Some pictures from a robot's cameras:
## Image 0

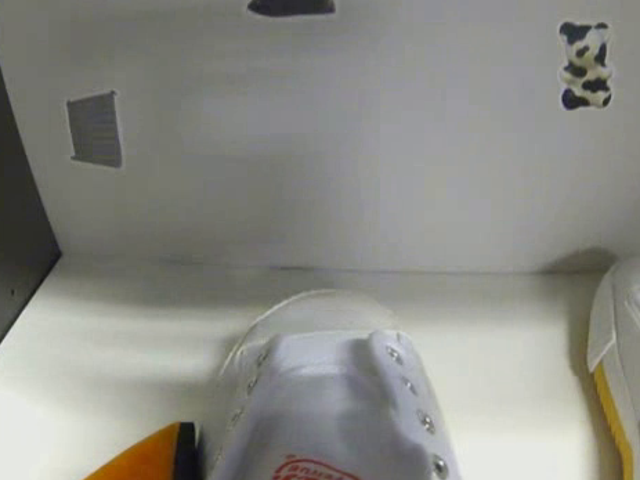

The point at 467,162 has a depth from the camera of 0.214 m.
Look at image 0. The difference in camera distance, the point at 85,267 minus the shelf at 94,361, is 0.057 m.
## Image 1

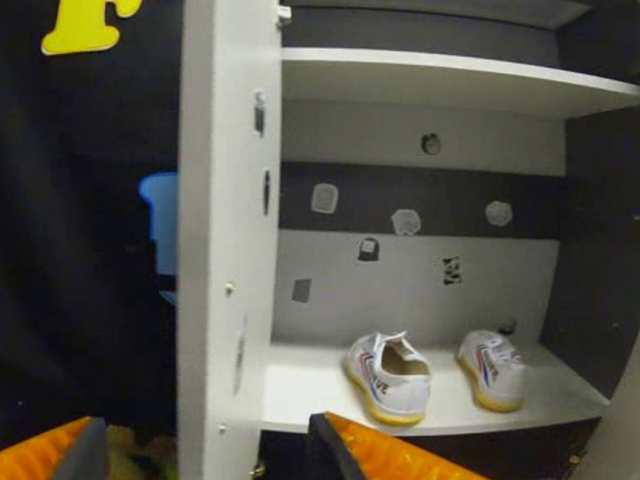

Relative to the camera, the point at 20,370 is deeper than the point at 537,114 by 0.124 m.
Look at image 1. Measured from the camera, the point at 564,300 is 0.678 m away.
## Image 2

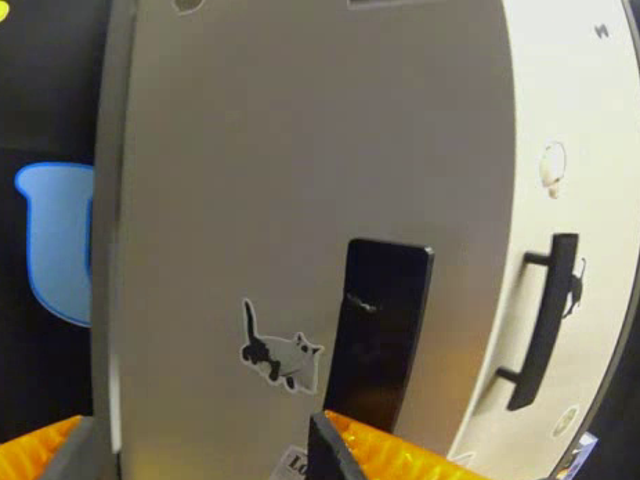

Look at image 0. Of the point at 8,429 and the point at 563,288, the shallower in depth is the point at 8,429.
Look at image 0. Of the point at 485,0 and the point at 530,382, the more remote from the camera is the point at 530,382.
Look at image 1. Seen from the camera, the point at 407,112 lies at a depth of 0.700 m.
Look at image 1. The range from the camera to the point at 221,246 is 0.198 m.
